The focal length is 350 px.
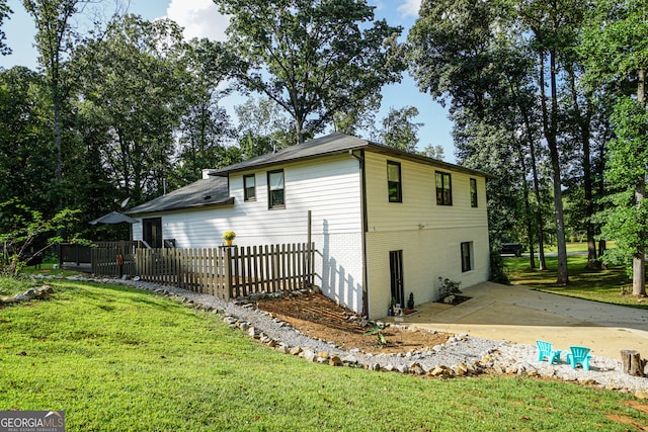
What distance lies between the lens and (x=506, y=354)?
7.16 m

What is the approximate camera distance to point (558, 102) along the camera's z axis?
21.3 metres

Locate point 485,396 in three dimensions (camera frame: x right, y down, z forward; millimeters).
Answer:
(2274, 2538, 4867)

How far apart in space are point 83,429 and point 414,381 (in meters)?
4.16

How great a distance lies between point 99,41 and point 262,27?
11.7 m

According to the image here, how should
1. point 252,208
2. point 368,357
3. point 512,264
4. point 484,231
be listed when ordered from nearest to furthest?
point 368,357
point 252,208
point 484,231
point 512,264

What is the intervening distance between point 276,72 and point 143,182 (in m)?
16.2

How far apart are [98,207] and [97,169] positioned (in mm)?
3618

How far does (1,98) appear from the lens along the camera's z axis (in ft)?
76.6

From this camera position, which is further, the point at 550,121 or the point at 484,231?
the point at 550,121

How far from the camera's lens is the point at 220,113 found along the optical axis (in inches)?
1366

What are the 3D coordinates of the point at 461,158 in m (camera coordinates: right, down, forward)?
(10.03, -4.22, 25.28)

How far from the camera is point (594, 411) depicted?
4566mm

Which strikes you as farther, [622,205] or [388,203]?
[622,205]

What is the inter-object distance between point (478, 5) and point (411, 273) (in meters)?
19.8

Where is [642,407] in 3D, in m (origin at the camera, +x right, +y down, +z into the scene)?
(4.49, 2.70, 4.88)

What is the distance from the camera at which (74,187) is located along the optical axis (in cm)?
2392

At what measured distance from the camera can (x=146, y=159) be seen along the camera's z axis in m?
31.3

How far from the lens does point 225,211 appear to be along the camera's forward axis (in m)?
14.5

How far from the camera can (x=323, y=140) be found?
1325 cm

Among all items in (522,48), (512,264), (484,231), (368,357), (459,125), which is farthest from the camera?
(512,264)

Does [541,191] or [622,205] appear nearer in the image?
[622,205]

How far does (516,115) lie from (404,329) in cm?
1931
